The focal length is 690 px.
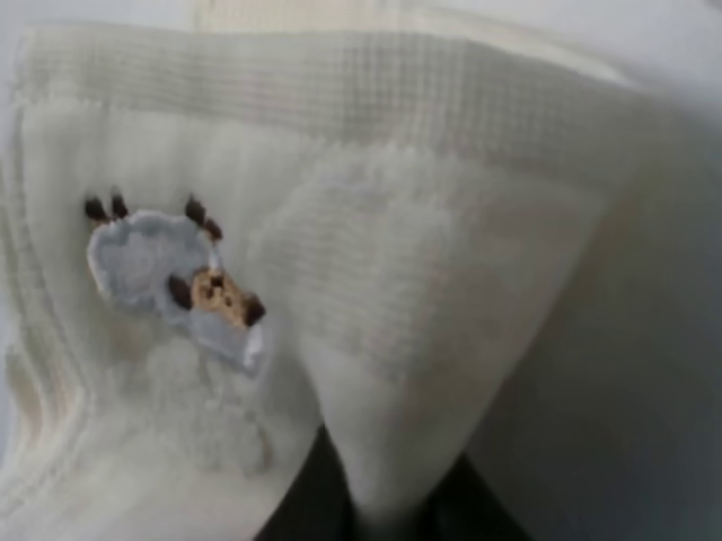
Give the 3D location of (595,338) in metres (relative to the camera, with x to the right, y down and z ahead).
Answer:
(0.031, 0.009, 0.094)

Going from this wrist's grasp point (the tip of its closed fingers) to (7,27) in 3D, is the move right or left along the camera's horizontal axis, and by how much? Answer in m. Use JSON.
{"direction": "left", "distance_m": 0.102}

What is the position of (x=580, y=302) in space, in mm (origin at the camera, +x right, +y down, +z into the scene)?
(30, 4, 95)

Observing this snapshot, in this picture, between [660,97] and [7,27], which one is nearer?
[660,97]

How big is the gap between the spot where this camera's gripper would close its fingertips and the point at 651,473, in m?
0.046

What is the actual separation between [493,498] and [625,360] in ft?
0.083

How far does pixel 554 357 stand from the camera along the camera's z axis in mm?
98

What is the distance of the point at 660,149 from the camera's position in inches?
3.41

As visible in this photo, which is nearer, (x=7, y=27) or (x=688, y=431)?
(x=688, y=431)

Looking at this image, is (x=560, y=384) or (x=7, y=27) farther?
(x=7, y=27)

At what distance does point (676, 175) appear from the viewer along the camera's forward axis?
86 mm

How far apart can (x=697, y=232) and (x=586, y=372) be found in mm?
24

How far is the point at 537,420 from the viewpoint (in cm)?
10.0

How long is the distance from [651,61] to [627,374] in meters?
0.040

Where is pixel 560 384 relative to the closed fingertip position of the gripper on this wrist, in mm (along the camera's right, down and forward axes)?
(25, -14, -22)

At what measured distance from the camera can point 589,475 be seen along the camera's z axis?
96 millimetres

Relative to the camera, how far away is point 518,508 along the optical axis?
0.337 ft

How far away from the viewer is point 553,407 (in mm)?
99

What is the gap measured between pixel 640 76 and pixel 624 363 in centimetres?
3.7

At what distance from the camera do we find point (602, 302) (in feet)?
0.305

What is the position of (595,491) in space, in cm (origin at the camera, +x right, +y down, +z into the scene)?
(3.2, 3.0, 9.6)

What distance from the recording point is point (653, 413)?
0.296ft

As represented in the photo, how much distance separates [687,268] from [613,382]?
0.71 inches
